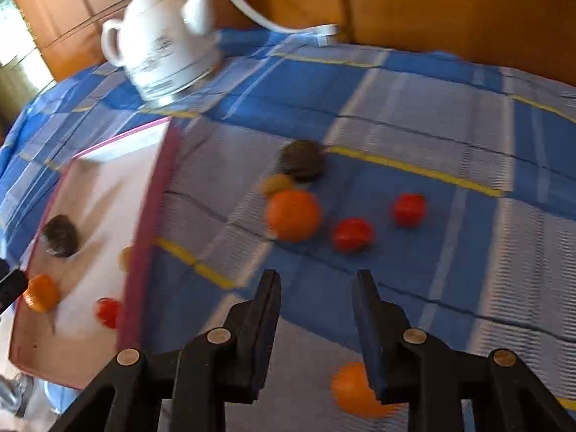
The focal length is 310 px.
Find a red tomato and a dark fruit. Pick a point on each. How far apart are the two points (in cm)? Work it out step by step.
Red tomato: pixel (107, 312), depth ≈ 18.6 cm
Dark fruit: pixel (301, 161), depth ≈ 25.6 cm
Difference across the image ≈ 19.4 cm
Depth difference = 25.6 - 18.6 = 7.0 cm
Distance = √(difference across the image² + depth difference²) = √(19.4² + 7.0²) = 20.6 cm
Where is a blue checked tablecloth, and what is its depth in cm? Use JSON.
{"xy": [546, 247], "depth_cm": 18.9}
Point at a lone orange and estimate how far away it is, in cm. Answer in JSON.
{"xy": [357, 391], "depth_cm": 13.7}
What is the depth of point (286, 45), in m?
0.44
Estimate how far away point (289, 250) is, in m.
0.23
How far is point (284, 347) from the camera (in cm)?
18.4
